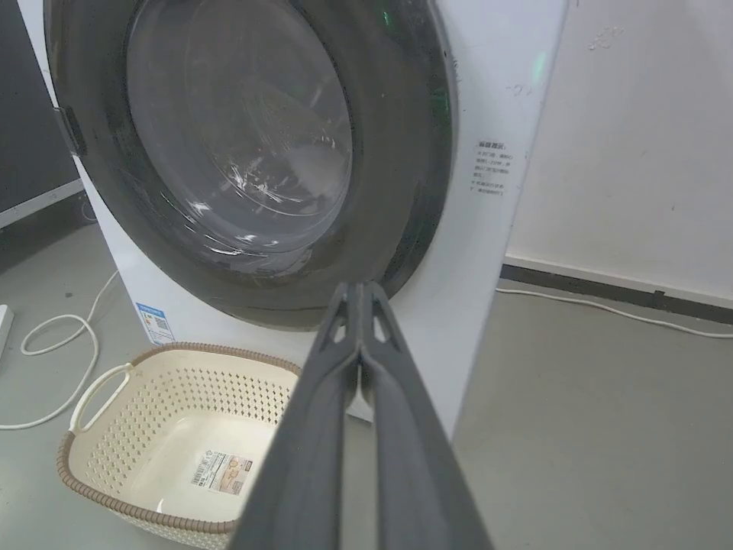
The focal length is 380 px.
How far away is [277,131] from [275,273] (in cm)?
17.2

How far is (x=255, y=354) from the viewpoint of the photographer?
58.7 cm

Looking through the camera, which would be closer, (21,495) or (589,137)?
(21,495)

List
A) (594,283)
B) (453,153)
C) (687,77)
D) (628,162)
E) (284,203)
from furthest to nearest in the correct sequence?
(594,283) > (628,162) > (687,77) > (284,203) > (453,153)

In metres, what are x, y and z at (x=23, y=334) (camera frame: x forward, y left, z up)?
(0.833, 0.810, -0.139)

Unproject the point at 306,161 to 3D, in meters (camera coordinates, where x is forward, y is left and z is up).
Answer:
(0.469, 0.072, 0.139)

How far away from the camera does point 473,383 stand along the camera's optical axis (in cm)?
74.9

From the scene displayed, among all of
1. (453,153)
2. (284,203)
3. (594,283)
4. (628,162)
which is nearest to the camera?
(453,153)

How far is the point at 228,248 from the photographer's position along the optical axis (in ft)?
1.700

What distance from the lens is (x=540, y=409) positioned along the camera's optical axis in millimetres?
698

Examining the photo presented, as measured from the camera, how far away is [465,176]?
0.376 metres

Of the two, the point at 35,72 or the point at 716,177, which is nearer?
the point at 716,177

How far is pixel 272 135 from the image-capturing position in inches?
18.56

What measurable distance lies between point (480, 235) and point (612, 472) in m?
0.507

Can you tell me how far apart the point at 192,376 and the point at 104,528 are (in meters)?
0.253

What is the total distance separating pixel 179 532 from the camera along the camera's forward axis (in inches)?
16.58

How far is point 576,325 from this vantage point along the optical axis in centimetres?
88.0

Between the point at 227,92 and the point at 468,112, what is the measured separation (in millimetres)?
296

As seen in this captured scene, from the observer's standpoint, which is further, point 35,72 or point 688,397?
point 35,72

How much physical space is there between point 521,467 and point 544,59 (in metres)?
0.587

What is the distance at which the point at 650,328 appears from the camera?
2.842 feet

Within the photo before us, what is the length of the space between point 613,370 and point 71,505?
1013mm

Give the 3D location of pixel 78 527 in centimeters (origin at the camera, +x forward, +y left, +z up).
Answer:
(50.6, 43.1, -37.7)
